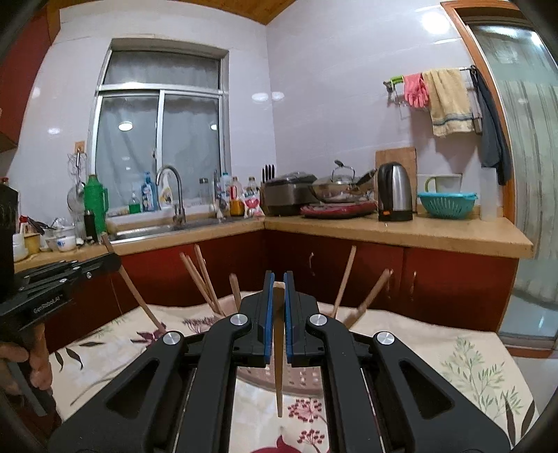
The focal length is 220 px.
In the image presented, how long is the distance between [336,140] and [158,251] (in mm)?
1250

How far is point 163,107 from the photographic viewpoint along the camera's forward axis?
1.286 metres

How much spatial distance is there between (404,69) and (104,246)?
5.751ft

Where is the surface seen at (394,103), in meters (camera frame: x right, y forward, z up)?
(0.664, 0.970, 0.699)

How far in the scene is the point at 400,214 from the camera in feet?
2.369

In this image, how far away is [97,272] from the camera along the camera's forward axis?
13.6 cm

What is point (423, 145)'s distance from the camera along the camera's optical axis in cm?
89.8

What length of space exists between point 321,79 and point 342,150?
1.969 feet

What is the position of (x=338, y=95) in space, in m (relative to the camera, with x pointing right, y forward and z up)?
(0.407, 1.251, 0.891)

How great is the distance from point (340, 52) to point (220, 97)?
1076 mm

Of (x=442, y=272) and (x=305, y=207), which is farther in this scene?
(x=305, y=207)

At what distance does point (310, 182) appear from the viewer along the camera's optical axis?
1.220m

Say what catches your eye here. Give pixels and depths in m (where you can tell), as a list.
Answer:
- pale chopstick (278,342)
- bottles (150,196): 1.226 m

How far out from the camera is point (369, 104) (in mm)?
1096

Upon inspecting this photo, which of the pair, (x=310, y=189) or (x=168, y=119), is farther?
(x=168, y=119)

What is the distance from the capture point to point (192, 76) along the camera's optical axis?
151.3cm

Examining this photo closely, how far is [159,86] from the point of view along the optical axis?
123.1 centimetres

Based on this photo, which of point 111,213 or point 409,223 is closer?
point 409,223
